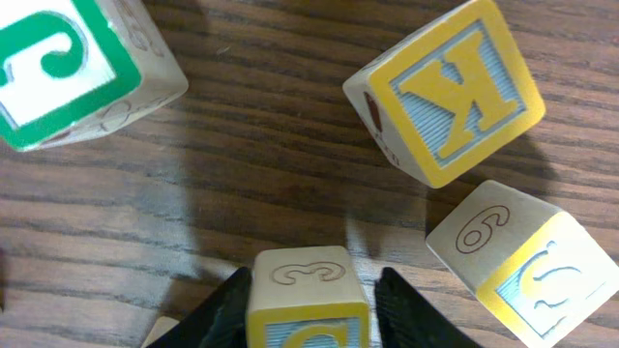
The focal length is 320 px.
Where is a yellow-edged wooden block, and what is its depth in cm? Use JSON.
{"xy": [529, 262], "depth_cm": 7.5}
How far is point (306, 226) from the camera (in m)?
0.101
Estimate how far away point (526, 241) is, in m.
0.074
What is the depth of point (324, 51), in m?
0.090
